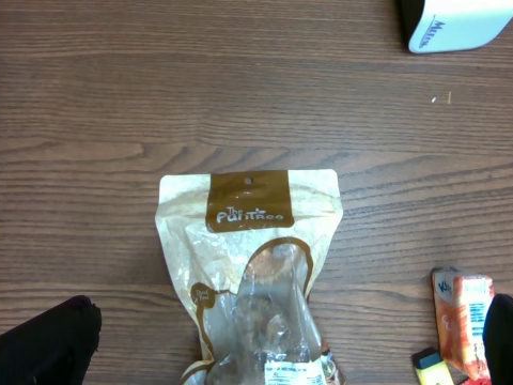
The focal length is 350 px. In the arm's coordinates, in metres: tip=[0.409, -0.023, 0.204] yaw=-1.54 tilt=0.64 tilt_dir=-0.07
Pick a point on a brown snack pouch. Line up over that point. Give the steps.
Brown snack pouch: pixel (246, 224)
Where the gripper would land: (262, 276)
Error right in the picture ≈ -0.014 m
Error up in the picture ≈ 0.041 m
Picture right, in the arm's axes = (cos(yaw), sin(yaw)) = (cos(-1.54), sin(-1.54)) = (0.031, -1.000)
Picture up, in the arm's axes = (-sin(yaw), cos(yaw)) = (1.000, 0.031)
Move = error right × picture right + error up × picture up = -0.014 × (0.031, -1.000) + 0.041 × (1.000, 0.031) = (0.041, 0.015) m
Goal = tip + move = (0.409, -0.023) + (0.041, 0.015) = (0.450, -0.008) m
Distance to move = √(0.041² + 0.015²) = 0.044 m
Lined up before the move (within 0.02 m)? 0.044 ≥ 0.02, so no
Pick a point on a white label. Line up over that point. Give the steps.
White label: pixel (279, 369)
Where the gripper would land: (262, 276)
Error right in the picture ≈ 0.014 m
Error up in the picture ≈ -0.068 m
Picture right, in the arm's axes = (cos(yaw), sin(yaw)) = (cos(-1.54), sin(-1.54)) = (0.031, -1.000)
Picture up, in the arm's axes = (-sin(yaw), cos(yaw)) = (1.000, 0.031)
Move = error right × picture right + error up × picture up = 0.014 × (0.031, -1.000) + (-0.068) × (1.000, 0.031) = (-0.068, -0.016) m
Goal = tip + move = (0.409, -0.023) + (-0.068, -0.016) = (0.341, -0.039) m
Distance to move = √((-0.068)² + (-0.016)²) = 0.070 m
Lined up before the move (within 0.02 m)? 0.070 ≥ 0.02, so no
